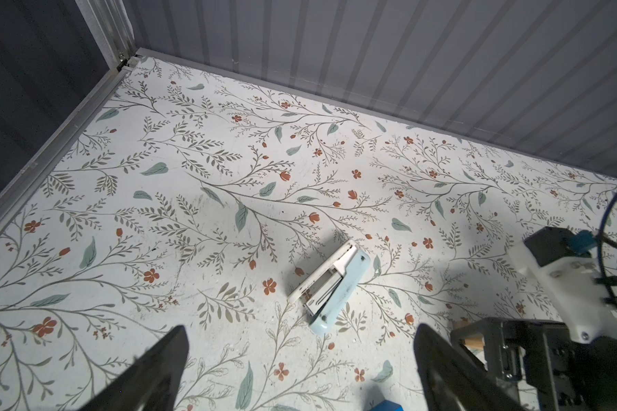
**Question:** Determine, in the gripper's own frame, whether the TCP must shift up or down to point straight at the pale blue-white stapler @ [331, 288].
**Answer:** down

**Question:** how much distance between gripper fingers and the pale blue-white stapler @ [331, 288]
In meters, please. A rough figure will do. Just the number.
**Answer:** 0.17

